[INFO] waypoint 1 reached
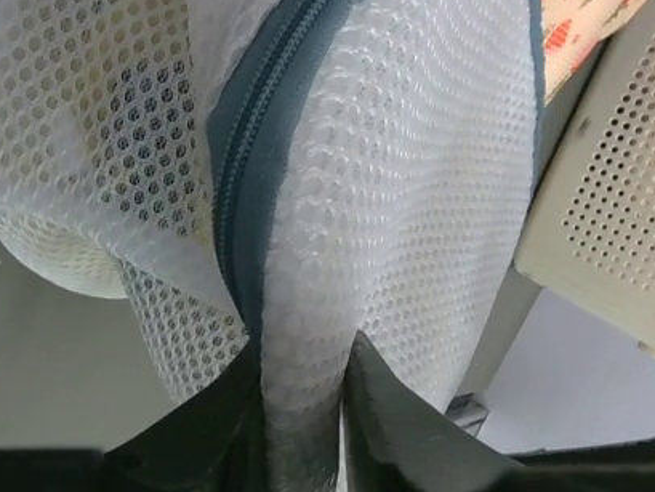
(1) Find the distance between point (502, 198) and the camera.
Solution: 20.3 cm.
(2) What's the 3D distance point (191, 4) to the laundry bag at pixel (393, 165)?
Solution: 5.1 cm.
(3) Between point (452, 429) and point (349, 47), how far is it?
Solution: 6.6 cm.
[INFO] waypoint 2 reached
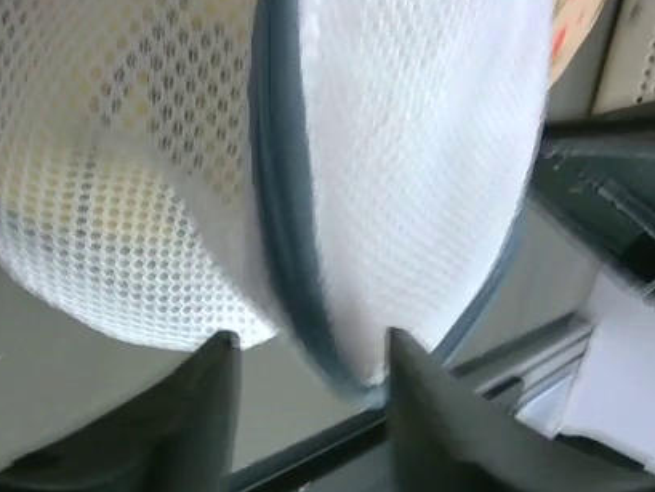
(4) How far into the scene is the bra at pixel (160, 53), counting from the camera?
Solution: 13.8 cm.
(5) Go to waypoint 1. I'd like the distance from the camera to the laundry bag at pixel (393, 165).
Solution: 12.7 cm.
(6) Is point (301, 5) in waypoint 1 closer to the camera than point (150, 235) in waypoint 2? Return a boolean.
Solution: True
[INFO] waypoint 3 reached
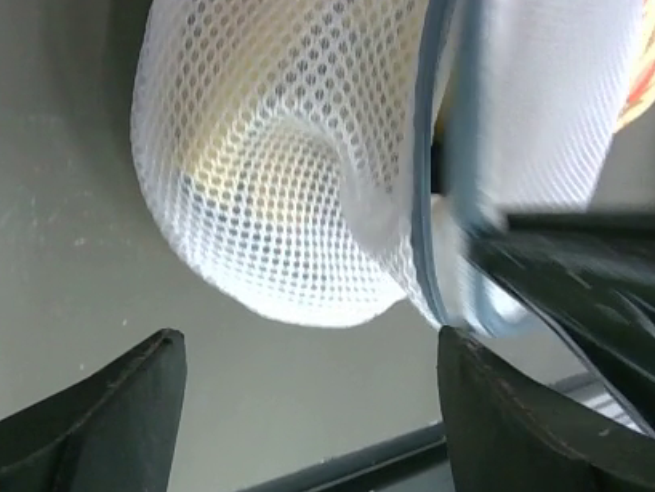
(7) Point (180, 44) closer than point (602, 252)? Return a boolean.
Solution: False
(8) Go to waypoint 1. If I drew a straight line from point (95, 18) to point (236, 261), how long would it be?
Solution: 7.0 cm.
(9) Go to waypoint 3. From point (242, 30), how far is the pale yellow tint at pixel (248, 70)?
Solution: 1.1 cm.
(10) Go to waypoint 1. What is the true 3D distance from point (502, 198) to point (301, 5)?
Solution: 11.9 cm.
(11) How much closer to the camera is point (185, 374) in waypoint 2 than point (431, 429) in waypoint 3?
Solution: 33.1 cm.
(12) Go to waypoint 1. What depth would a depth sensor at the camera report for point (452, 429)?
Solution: 8.6 cm.
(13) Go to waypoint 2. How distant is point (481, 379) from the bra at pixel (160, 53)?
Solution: 49.8 cm.
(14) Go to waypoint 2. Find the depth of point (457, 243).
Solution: 17.2 cm.
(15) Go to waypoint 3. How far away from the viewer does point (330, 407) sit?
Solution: 35.0 cm.
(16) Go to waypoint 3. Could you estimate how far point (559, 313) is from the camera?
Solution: 15.6 cm.
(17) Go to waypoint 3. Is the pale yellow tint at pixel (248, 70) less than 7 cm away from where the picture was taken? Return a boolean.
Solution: False
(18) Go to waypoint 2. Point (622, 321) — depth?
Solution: 78.4 cm.
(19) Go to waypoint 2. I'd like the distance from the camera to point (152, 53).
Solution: 13.8 cm.
